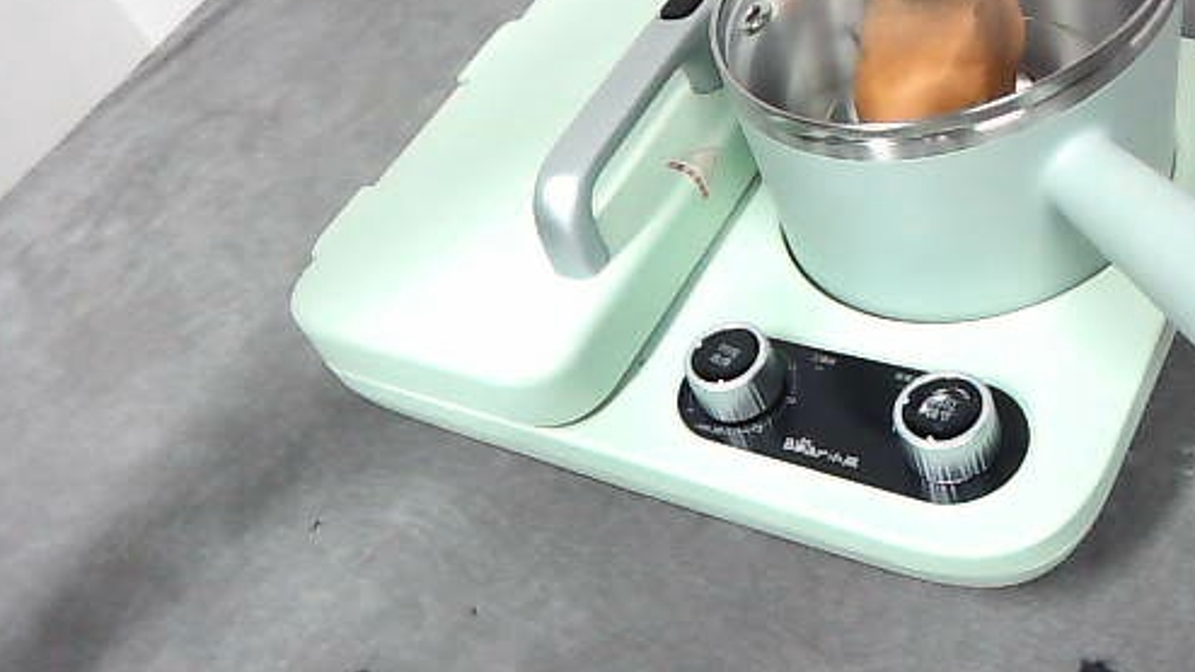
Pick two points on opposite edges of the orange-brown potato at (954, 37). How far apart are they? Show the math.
Real span: about 6.2 cm
Edge pixels: (857, 68), (1023, 16)
Span in pixels = sqrt((1023 - 857)^2 + (68 - 16)^2) = 174 px
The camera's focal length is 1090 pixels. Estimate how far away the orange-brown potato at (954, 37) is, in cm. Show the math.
Distance from the camera = focal length * real span / span in pixels = 1090 * 6.2 / 174 = 38.8 cm
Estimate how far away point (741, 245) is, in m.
0.45
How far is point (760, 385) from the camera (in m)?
0.39
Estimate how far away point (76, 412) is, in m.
0.61
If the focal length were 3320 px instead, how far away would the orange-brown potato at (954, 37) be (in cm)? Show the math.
Distance from the camera = focal length * real span / span in pixels = 3320 * 6.2 / 174 = 118.3 cm
